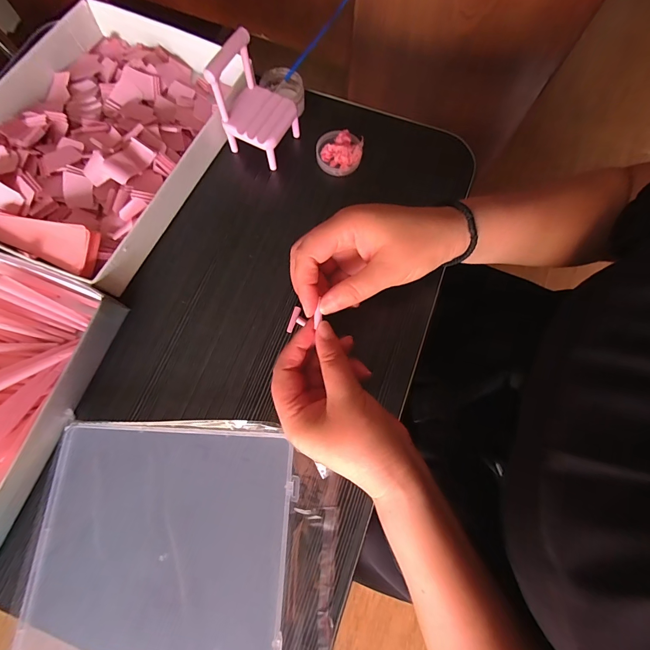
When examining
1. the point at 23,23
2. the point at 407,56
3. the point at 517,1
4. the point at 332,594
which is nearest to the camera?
the point at 332,594

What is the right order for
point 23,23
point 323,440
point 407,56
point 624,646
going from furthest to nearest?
point 23,23 > point 407,56 > point 323,440 > point 624,646

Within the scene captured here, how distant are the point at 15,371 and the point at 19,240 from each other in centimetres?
12.4

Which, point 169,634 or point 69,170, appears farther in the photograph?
point 69,170

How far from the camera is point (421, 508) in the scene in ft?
0.725

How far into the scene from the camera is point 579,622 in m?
0.161

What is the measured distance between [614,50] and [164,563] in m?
1.937

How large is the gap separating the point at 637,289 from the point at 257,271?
0.982 feet

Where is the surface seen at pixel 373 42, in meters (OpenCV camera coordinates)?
(0.084, -0.491, 0.586)

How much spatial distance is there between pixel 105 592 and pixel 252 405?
17.6 cm

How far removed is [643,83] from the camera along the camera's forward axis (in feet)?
4.153

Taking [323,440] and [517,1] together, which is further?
[517,1]

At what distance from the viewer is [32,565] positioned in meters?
0.277

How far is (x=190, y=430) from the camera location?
0.296 m

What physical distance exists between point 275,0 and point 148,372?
0.748m

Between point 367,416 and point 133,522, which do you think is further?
point 133,522

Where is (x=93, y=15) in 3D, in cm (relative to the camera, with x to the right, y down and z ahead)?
(-28.5, -38.1, 41.6)

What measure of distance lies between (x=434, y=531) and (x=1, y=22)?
1.493 metres

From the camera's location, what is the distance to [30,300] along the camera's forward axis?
1.060 ft

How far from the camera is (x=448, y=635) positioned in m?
0.220

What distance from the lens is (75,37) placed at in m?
0.414

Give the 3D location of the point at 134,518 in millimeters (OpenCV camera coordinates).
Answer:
(-158, 160, 280)

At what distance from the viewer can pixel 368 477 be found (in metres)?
0.226
